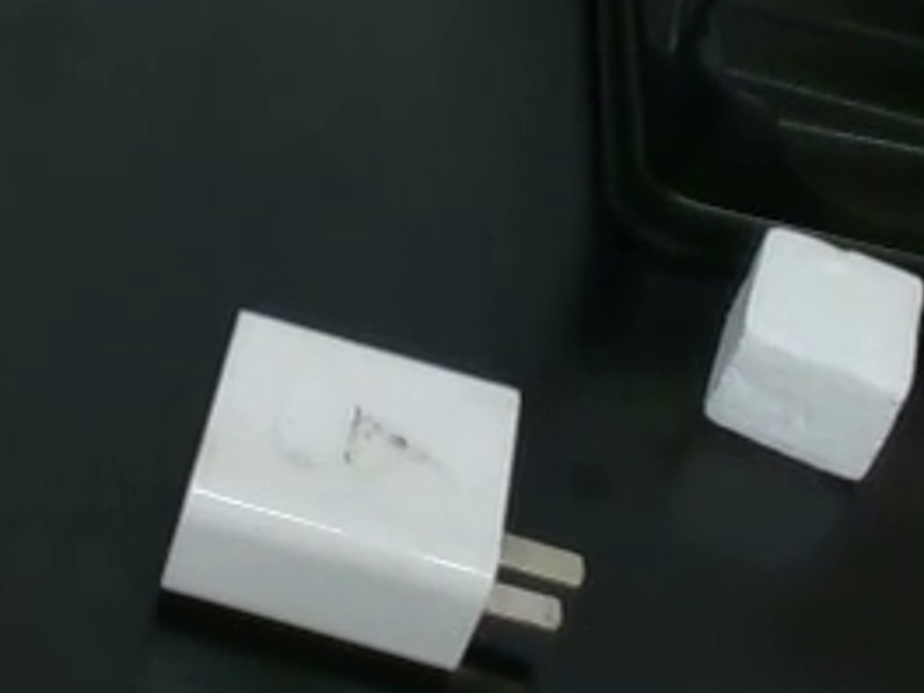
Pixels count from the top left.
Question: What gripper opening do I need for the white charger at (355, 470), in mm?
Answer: approximately 50 mm

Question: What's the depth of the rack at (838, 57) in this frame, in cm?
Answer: approximately 52.2 cm

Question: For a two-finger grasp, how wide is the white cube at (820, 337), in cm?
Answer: approximately 3.7 cm

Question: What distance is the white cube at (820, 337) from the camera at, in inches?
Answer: approximately 16.4 in

